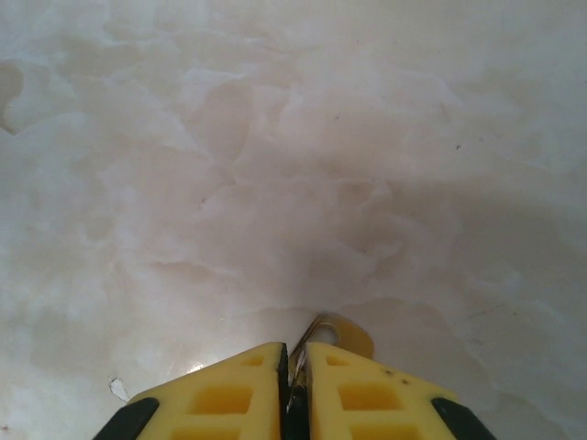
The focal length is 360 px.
Prompt: Compute the depth of the surface at 328,115 in camera coordinates.
Response: 0.110 m

Prompt: Range to the key at 338,335?
Response: 0.105 m

Prompt: Depth-wise, the surface at 488,419 or the surface at 7,87: which comes first?
Response: the surface at 488,419

